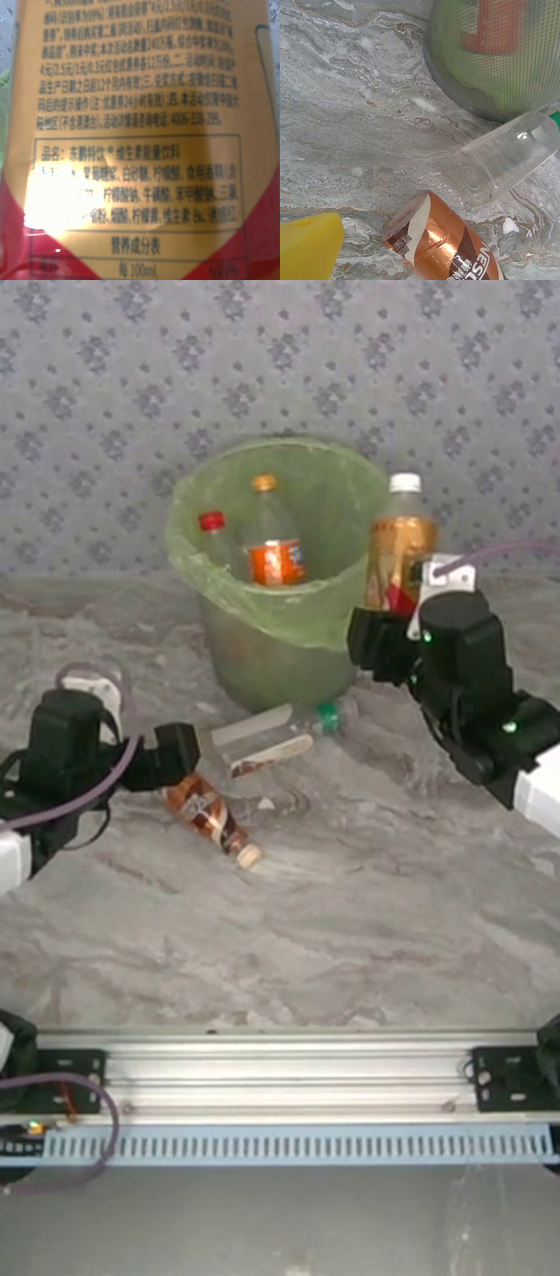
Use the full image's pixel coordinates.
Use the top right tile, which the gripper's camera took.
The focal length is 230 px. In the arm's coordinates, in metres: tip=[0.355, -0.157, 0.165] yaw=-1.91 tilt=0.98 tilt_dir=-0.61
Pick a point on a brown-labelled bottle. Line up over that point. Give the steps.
Brown-labelled bottle: pixel (441, 242)
Going straight down, the gripper lands at: (411, 241)
Error right in the picture ≈ 0.022 m
Error up in the picture ≈ -0.001 m
Picture right, in the arm's axes = (cos(yaw), sin(yaw)) = (cos(-1.91), sin(-1.91)) = (-0.333, -0.943)
Picture up, in the arm's axes = (-sin(yaw), cos(yaw)) = (0.943, -0.333)
Move = error right × picture right + error up × picture up = 0.022 × (-0.333, -0.943) + (-0.001) × (0.943, -0.333) = (-0.008, -0.020) m
Target = tip + move = (0.355, -0.157) + (-0.008, -0.020) = (0.347, -0.177) m
Distance to move = √((-0.008)² + (-0.020)²) = 0.022 m
Lined up already (within 0.02 m)? 0.022 ≥ 0.02, so no
